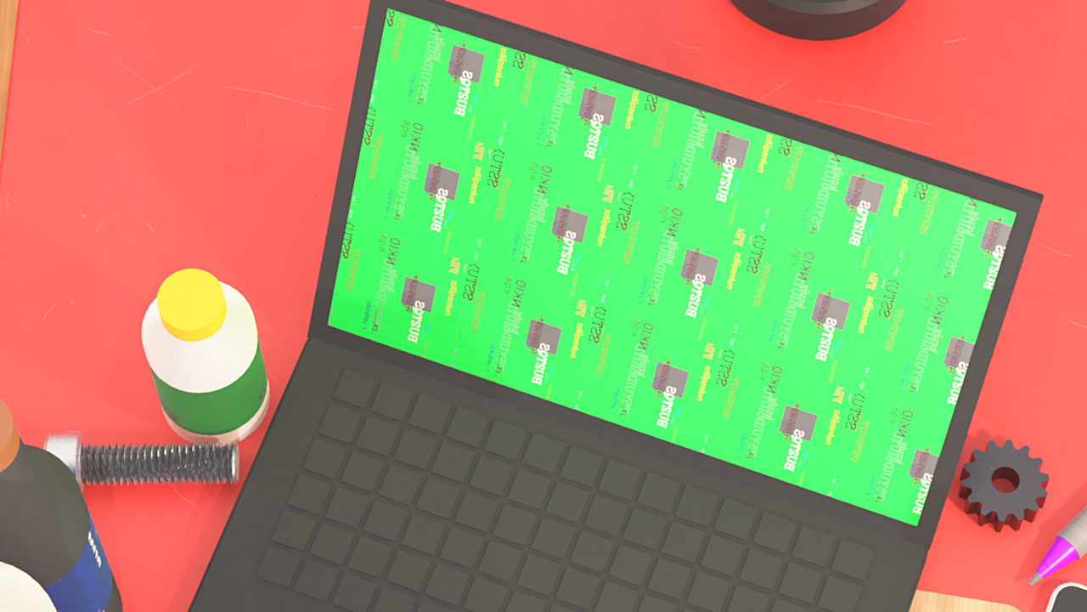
Tell me how far into the scene the bolt at (144, 461) sits, measured from the camera. Roughly is fine. Write numbers in words.
Answer: One hundred fifty-four centimetres
Point (134, 477) closer than 80 centimetres to the lens? True or false?
Answer: False
What's the distance between the bottle at (205, 359) and the bolt at (144, 461)? Roughly is fine. Write numbers in words.
Answer: Eight centimetres
what is distance of point (729, 410) to the camera
Roughly is fine. Write numbers in words.
Answer: One hundred fifty-three centimetres
Please report the distance between the lens and point (797, 429). Roughly is fine. Write numbers in words.
Answer: One hundred fifty-two centimetres
For the log: distance between point (134, 477) and the gear at (996, 501)? Roughly is fine. Write numbers in words.
Answer: Forty centimetres
How far does the camera sit from the bottle at (205, 359)? Roughly is fine. Write numbers in words.
Answer: One hundred forty-nine centimetres
